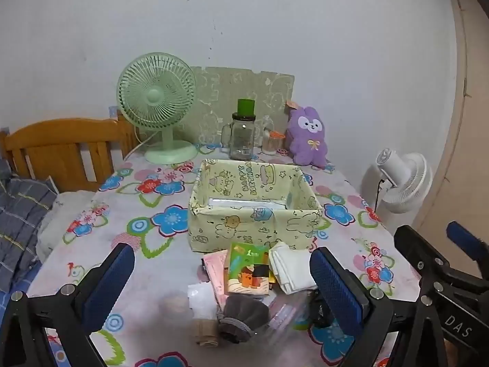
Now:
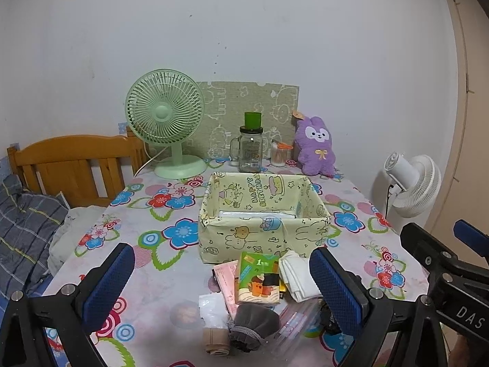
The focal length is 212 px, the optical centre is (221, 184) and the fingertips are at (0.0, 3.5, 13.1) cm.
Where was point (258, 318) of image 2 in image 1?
[247, 310]
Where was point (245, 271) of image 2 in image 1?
[235, 262]
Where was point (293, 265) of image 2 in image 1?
[283, 256]
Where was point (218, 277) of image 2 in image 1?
[208, 267]
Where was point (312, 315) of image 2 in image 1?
[301, 307]
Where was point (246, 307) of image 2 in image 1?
[235, 298]
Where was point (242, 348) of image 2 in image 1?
[232, 339]
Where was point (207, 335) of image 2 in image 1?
[196, 326]
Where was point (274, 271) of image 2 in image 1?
[264, 262]
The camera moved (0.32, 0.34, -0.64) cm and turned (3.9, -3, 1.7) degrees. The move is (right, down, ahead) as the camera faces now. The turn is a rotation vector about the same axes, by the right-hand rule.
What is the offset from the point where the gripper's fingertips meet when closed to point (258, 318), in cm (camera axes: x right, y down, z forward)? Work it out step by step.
Match in image 1: (247, 310)
Lens distortion: too large to triangulate
Depth: about 20.0 cm
Right of the camera: about 4.1 cm
Down from the camera: about 14.9 cm
From the fingertips = (right, down, depth) - fingertips = (4.1, 14.9, 20.0) - (0.0, 3.5, 13.1) = (4.1, 11.4, 6.9) cm
Would the fingertips close on that exact spot? no
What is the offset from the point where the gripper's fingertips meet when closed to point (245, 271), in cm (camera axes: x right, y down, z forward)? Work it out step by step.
Match in image 1: (235, 262)
Lens distortion: small
Without the rotation = (235, 262) rotated by (-3.9, 3, -1.7) degrees = (249, 279)
Shift in y = 279 - 271 = 8 px, too small to triangulate
Depth: about 25.0 cm
Right of the camera: about 3.1 cm
Down from the camera: about 11.0 cm
From the fingertips = (right, down, depth) - fingertips = (3.1, 11.0, 25.0) - (0.0, 3.5, 13.1) = (3.1, 7.5, 11.9) cm
Would the fingertips close on that exact spot? no
